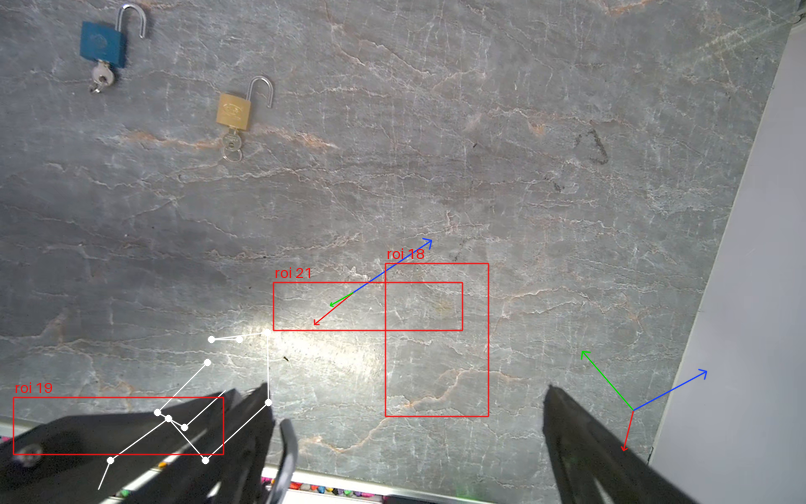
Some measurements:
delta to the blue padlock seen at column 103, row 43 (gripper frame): Left 23.9 centimetres, up 11.9 centimetres, forward 20.7 centimetres
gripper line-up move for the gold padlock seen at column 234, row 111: Left 14.7 centimetres, up 7.2 centimetres
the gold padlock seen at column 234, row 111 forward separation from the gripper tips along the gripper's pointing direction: 20.6 centimetres
